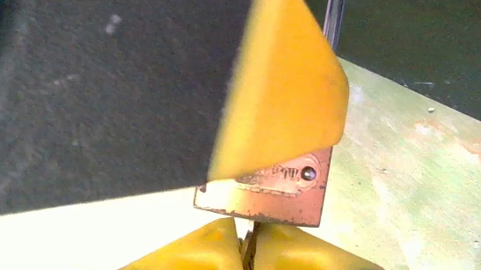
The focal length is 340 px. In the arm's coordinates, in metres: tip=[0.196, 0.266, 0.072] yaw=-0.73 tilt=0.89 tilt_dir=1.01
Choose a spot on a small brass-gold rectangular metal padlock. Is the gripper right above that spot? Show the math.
Small brass-gold rectangular metal padlock: at (272, 199)
Where the gripper would land: (248, 235)
Error right in the image ≈ 0.010 m
Error up in the image ≈ 0.006 m
Image right, in the arm's axes = (cos(yaw), sin(yaw)) = (cos(-0.73), sin(-0.73)) = (0.745, -0.667)
Image up, in the arm's axes = (-sin(yaw), cos(yaw)) = (0.667, 0.745)
Move = error right × image right + error up × image up = 0.010 × (0.745, -0.667) + 0.006 × (0.667, 0.745) = (0.011, -0.002) m
Goal = tip + move = (0.196, 0.266) + (0.011, -0.002) = (0.207, 0.264) m
Length of the move = √(0.011² + (-0.002)²) = 0.011 m
Lined up (within 0.02 m)? 0.011 < 0.02, so yes
